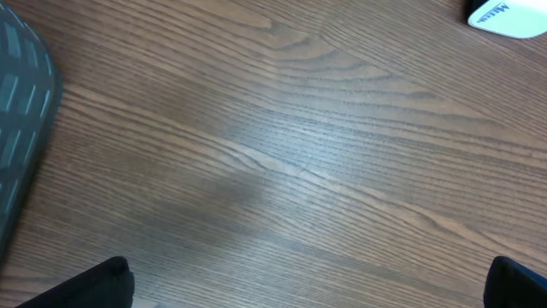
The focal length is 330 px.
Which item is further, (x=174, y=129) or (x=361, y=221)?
(x=361, y=221)

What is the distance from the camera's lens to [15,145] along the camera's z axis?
23.2cm

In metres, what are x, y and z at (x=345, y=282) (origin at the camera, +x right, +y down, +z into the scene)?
(0.073, 0.130, 0.323)

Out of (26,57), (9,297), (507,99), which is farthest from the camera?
(507,99)

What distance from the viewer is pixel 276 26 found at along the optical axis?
315 millimetres

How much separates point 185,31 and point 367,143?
20.4 centimetres

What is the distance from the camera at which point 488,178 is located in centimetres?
34.6

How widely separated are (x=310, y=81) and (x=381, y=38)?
89 millimetres

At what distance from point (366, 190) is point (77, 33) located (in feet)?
0.988

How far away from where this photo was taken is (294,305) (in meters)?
0.316

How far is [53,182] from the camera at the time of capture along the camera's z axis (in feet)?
0.950

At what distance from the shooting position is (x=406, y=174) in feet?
1.091

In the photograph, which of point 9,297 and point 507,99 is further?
point 507,99

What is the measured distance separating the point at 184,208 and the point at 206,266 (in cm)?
5.8

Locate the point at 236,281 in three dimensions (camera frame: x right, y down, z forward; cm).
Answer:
(-3.5, 12.1, 30.9)

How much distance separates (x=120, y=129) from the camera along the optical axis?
0.297m

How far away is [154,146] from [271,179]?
111 millimetres

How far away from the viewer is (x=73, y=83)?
0.292m

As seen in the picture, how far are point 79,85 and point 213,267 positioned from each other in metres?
0.200

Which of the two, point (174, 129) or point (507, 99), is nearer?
point (174, 129)

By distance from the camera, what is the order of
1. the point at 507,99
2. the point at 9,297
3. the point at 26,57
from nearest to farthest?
the point at 26,57, the point at 9,297, the point at 507,99

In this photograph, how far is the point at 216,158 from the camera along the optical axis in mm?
307

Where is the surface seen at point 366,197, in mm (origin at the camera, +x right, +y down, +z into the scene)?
(95, 44, 326)
